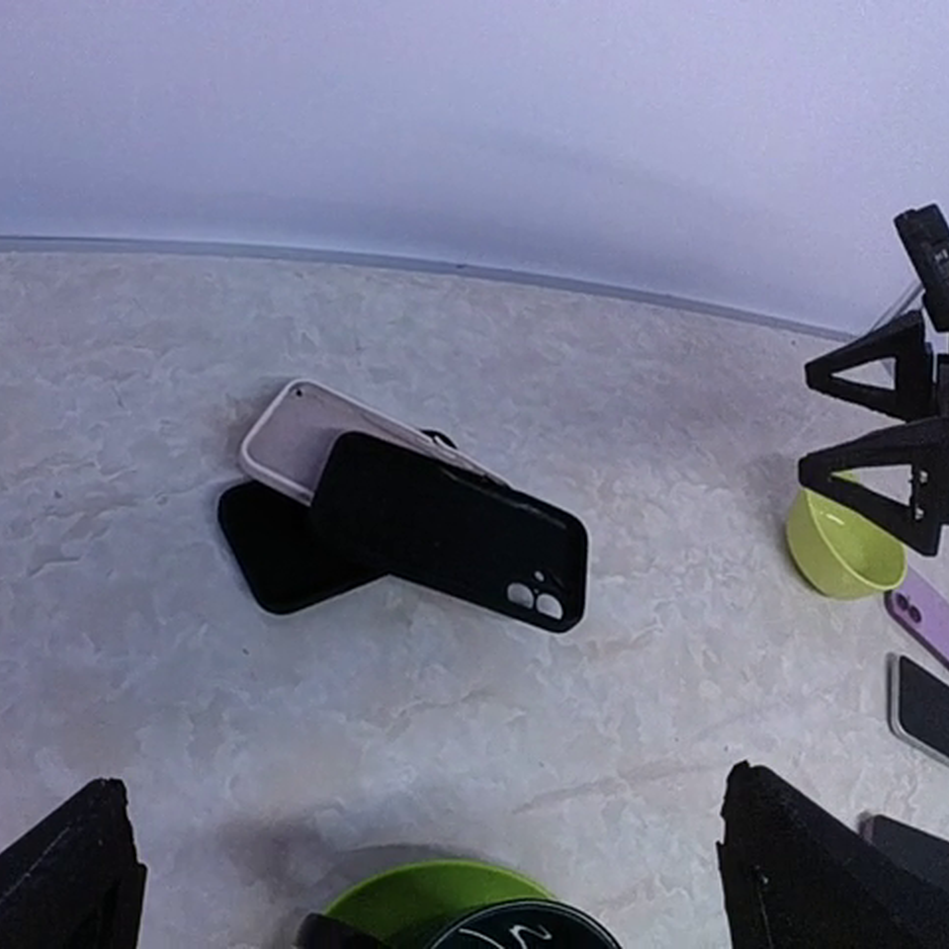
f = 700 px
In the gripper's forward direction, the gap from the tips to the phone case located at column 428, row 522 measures 25.1 cm.
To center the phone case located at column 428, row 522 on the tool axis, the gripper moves 0.4 cm to the right and 9.4 cm down.
